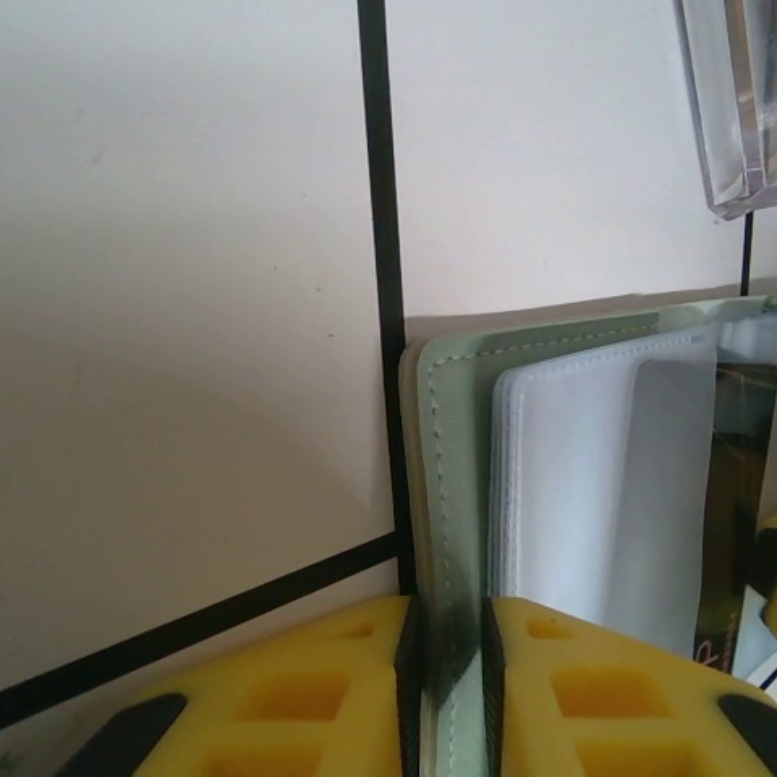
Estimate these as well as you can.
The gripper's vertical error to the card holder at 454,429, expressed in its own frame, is 28 millimeters up.
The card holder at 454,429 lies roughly 29 millimeters from the fingertips.
